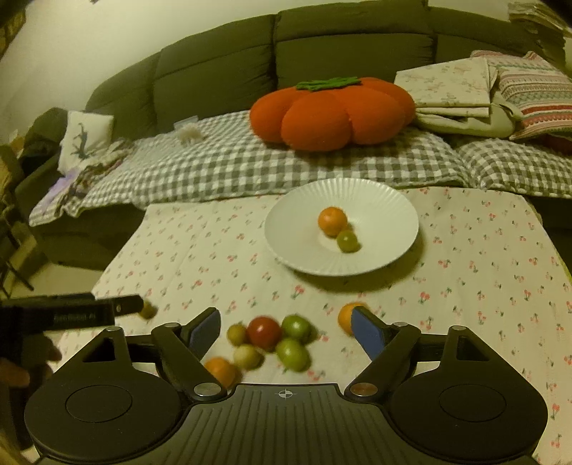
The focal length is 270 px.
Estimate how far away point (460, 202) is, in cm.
37.6
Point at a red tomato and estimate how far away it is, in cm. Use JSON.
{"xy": [265, 332], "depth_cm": 26.1}
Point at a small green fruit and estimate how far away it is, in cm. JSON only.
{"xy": [348, 240], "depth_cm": 34.3}
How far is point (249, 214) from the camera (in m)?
0.48
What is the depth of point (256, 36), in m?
0.80
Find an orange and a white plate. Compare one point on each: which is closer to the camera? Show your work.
Orange: at (221, 370), depth: about 23.8 cm
White plate: at (297, 215), depth: about 40.5 cm
Comparison: 23.8 < 40.5
Answer: orange
